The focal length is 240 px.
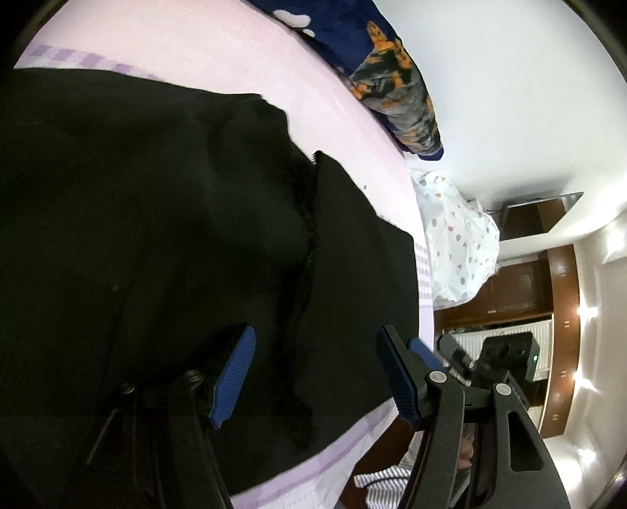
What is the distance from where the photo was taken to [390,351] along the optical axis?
9.7cm

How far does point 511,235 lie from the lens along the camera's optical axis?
1.250 metres

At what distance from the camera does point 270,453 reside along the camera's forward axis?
4.00 inches

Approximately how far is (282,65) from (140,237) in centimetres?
23.6

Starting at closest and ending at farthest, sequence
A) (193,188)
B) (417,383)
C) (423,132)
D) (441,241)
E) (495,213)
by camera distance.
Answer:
(417,383) → (193,188) → (423,132) → (441,241) → (495,213)

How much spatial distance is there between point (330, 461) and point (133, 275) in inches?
7.95

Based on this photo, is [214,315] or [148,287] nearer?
[148,287]

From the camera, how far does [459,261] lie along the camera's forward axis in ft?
2.974

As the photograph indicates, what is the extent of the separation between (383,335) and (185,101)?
0.156m

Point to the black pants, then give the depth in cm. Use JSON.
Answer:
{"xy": [164, 219], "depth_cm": 8.8}

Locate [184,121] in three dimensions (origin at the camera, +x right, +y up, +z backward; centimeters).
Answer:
(-6.5, 7.2, -9.3)

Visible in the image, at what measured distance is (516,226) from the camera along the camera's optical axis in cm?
111.1

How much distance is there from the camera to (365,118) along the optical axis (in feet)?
1.226

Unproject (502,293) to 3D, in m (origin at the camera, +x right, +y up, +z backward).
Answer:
(2.962, -0.458, -2.898)

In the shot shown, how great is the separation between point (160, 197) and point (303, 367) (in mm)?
119

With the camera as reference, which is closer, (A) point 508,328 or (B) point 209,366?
(B) point 209,366

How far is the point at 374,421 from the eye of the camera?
22.5 centimetres

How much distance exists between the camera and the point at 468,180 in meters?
0.876
